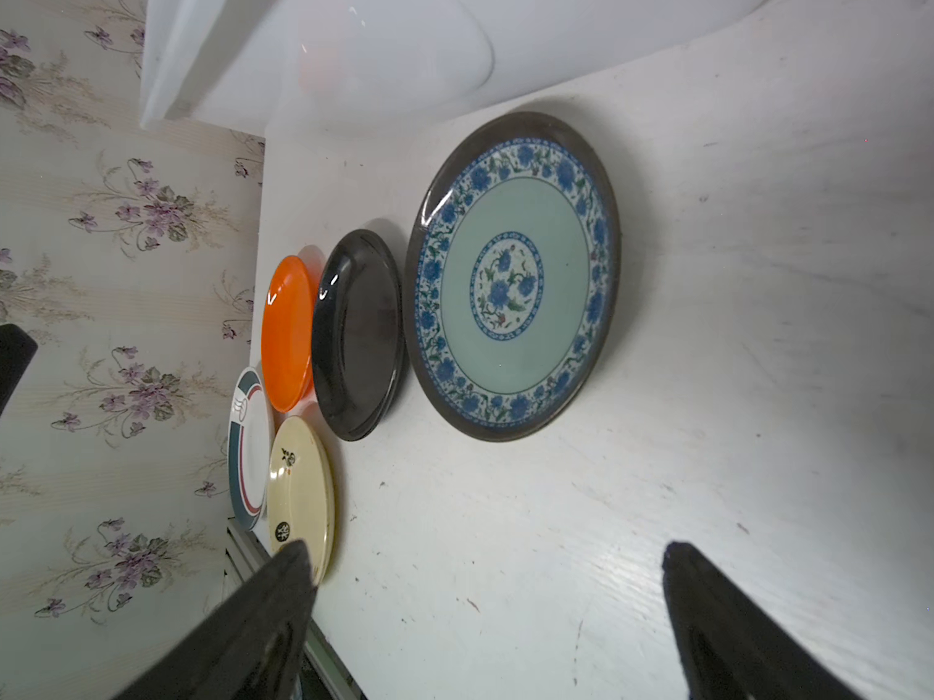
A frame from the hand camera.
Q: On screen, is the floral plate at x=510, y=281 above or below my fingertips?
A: above
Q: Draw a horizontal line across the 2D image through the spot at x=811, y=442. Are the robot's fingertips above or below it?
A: below
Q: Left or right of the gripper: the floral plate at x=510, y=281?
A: right
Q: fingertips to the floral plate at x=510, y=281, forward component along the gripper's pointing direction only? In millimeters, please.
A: 145 mm
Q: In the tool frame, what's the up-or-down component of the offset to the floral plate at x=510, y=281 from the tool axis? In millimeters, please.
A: 9 mm up
